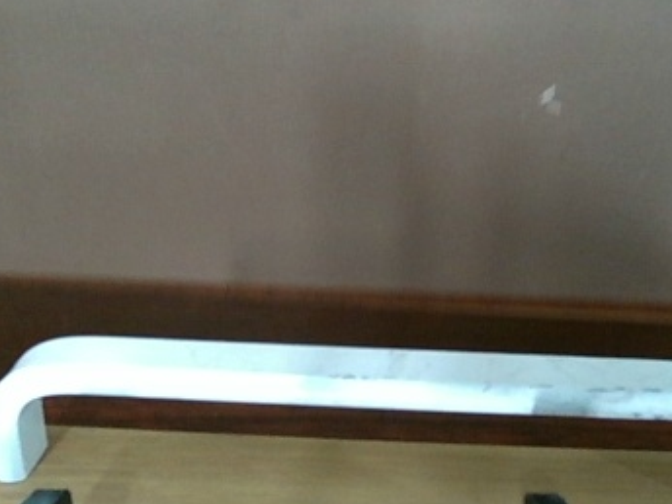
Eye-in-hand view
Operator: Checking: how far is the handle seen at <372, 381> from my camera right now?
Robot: 0.149 meters.
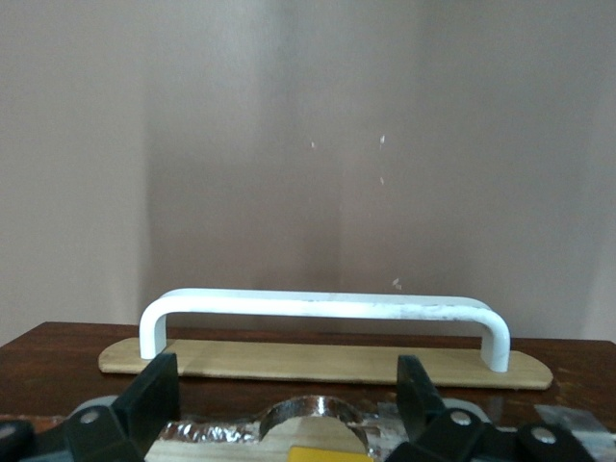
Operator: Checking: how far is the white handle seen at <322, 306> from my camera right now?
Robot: 0.198 meters.
